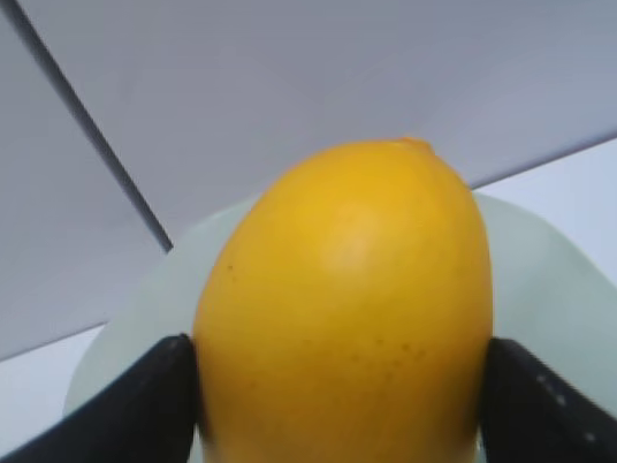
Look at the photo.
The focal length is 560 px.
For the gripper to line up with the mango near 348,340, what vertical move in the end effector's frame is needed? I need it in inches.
Estimate: 0.9 inches up.
